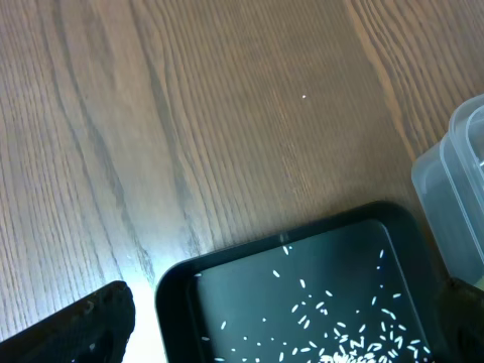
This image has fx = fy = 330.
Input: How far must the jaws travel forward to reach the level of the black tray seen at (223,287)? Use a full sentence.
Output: Depth-wise, along the approach, the black tray seen at (223,287) lies in front of the fingers by 12.4 cm.
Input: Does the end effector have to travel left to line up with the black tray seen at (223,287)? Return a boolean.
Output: true
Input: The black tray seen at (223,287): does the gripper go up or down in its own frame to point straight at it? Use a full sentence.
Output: To aim directly at the black tray seen at (223,287), the end effector must shift, in its own frame, down.
